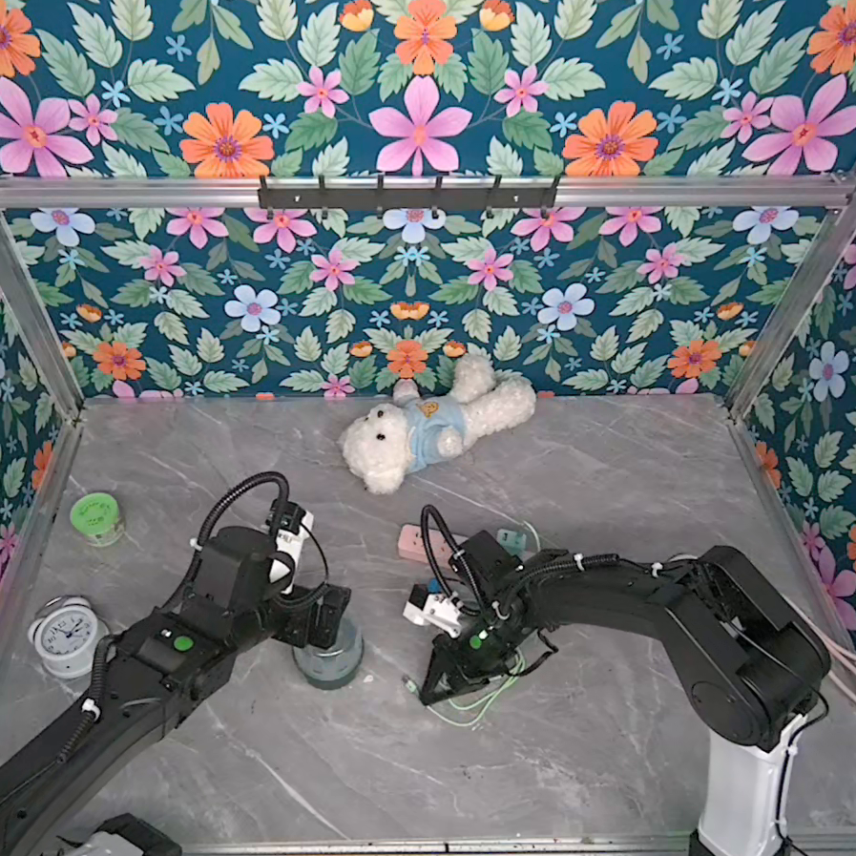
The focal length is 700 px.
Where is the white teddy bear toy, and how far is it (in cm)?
(383, 443), 106.0 cm
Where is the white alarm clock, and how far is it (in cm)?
(66, 631), 92.3 cm
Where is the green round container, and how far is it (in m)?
(94, 518), 1.019 m
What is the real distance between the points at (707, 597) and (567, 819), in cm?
38.5
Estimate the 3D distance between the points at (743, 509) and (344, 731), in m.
0.708
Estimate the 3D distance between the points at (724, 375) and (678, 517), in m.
0.314
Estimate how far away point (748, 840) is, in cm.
61.1
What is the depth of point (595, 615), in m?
0.634
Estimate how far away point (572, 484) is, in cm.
112.3
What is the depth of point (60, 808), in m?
0.464
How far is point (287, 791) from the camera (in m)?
0.830
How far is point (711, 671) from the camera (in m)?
0.512
